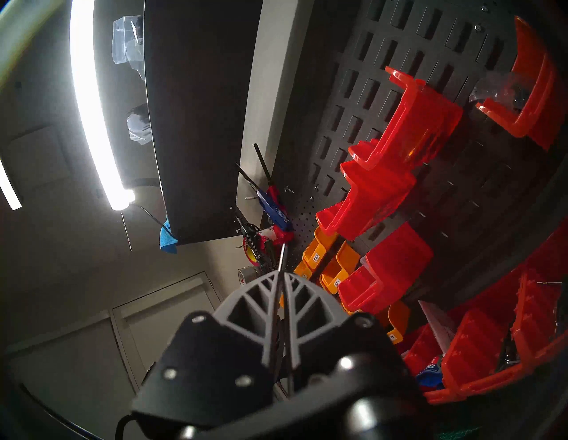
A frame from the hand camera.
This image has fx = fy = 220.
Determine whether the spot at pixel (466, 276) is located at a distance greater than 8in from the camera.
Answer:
Yes.
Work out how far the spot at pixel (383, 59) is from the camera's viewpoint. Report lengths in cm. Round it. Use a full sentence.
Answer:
The depth of the spot at pixel (383, 59) is 32cm.
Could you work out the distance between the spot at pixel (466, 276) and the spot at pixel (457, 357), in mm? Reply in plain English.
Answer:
Straight-line distance, the spot at pixel (466, 276) to the spot at pixel (457, 357): 163mm.
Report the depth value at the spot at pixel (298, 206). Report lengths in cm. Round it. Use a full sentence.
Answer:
The spot at pixel (298, 206) lies at roughly 64cm from the camera.
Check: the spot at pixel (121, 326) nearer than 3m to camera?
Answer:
Yes.
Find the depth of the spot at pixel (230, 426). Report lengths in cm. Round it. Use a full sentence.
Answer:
In this image, the depth of the spot at pixel (230, 426) is roughly 4cm.
